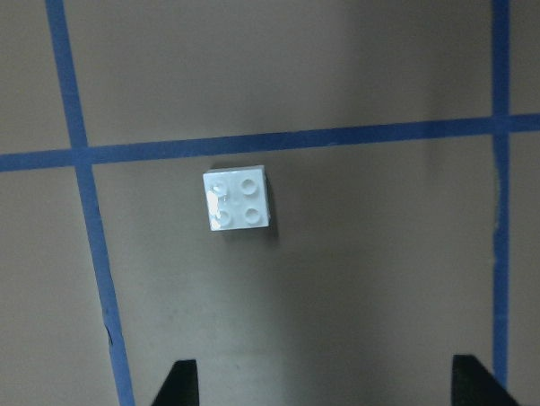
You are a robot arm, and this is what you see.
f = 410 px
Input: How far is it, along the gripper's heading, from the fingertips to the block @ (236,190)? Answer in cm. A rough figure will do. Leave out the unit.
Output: 8
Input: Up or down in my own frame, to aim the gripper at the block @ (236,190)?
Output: up
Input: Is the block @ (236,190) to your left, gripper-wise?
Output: yes
